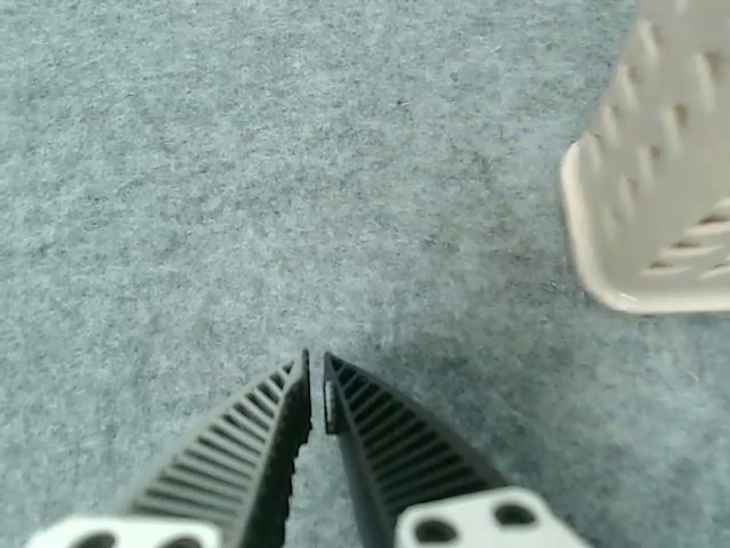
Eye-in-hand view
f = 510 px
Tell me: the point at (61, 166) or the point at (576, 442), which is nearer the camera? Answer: The point at (576, 442), it seems.
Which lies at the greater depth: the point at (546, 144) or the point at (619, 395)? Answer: The point at (546, 144) is the farther one.
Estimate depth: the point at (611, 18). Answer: That's 21.3 cm.
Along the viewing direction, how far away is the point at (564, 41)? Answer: It's 20.9 cm away.
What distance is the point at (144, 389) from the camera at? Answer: Approximately 15.5 cm.
